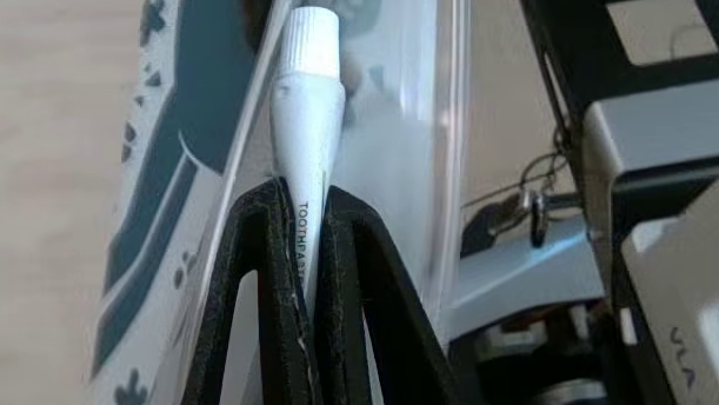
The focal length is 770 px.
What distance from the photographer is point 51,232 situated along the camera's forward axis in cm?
28.1

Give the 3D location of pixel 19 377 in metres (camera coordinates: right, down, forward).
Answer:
(-0.121, 0.062, 0.255)

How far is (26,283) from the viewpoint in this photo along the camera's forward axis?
0.887ft

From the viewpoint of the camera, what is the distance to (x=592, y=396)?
0.845 m

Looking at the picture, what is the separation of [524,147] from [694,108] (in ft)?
2.391

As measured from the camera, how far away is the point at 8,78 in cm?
31.1

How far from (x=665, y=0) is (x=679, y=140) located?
0.389 feet

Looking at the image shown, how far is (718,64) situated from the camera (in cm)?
53.4

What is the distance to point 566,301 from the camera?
0.874 metres

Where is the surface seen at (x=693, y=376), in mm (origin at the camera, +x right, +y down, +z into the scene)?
(174, 93, 435)

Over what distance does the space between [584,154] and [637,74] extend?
0.061m

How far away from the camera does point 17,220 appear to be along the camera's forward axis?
282 millimetres

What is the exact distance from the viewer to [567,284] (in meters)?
0.858

